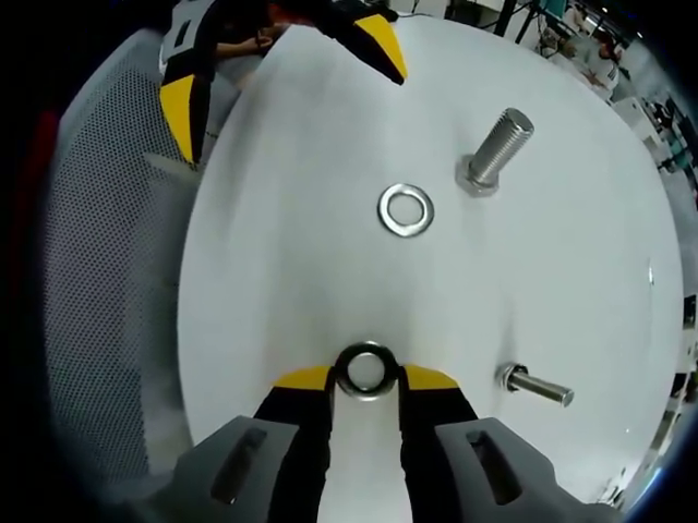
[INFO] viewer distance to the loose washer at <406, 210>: 0.14 m
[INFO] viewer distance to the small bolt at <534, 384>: 0.09 m
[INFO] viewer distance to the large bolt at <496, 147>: 0.10 m
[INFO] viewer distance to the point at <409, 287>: 0.13 m
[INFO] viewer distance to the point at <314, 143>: 0.15 m
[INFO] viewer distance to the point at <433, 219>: 0.14 m
